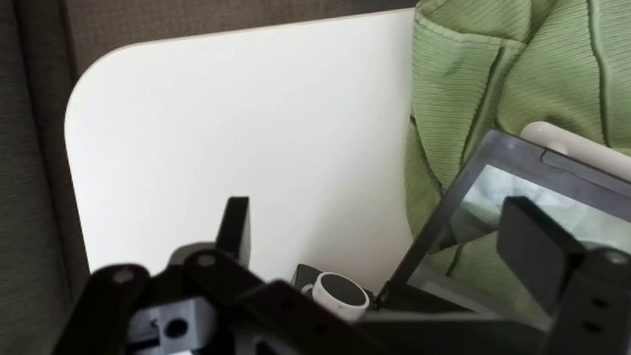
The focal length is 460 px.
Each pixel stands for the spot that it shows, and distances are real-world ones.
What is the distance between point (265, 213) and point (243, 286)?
12.23 inches

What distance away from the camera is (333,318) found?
0.09 meters

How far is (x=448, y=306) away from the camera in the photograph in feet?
1.30

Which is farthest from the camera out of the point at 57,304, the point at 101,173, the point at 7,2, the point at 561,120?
the point at 57,304

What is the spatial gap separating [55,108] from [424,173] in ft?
2.92

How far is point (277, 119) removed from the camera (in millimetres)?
393

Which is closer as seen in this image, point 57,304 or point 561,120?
point 561,120

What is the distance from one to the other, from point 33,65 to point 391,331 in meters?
1.04

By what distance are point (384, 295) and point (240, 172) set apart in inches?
6.26

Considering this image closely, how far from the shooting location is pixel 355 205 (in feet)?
1.34

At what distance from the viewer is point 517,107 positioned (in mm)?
363

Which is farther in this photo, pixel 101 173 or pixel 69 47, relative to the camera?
pixel 69 47

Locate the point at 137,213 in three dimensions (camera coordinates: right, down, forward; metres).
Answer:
(-0.160, 0.033, 0.411)

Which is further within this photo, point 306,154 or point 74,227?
point 74,227

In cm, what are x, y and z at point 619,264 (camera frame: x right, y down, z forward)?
(7.3, 2.1, 11.7)

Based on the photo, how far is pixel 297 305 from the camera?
92 mm

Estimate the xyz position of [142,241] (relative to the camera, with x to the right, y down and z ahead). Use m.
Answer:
(-0.157, 0.058, 0.417)

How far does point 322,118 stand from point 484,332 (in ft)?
1.01

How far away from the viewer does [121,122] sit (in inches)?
15.49

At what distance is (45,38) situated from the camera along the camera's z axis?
948 mm

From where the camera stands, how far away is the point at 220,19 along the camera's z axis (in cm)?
109.1

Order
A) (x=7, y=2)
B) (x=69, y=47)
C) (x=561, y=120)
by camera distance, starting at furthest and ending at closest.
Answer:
1. (x=69, y=47)
2. (x=7, y=2)
3. (x=561, y=120)

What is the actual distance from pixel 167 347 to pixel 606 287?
0.10 m
